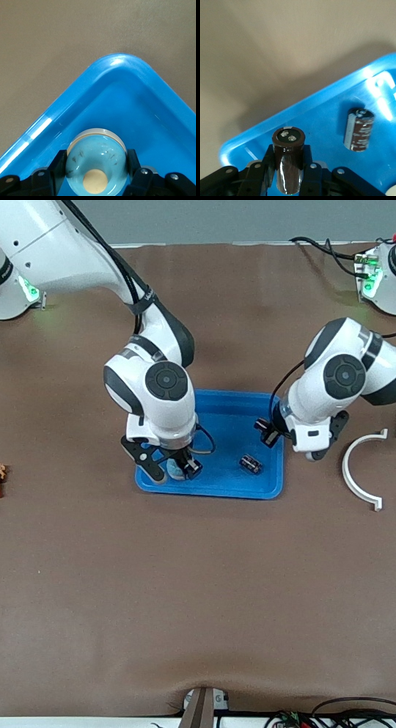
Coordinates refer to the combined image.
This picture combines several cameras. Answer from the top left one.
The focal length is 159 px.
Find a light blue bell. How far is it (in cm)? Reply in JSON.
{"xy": [97, 153], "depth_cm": 12.9}
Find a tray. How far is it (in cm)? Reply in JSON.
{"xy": [118, 61], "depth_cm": 13.8}
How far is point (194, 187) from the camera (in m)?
0.094
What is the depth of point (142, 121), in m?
0.171
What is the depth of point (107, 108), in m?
0.171
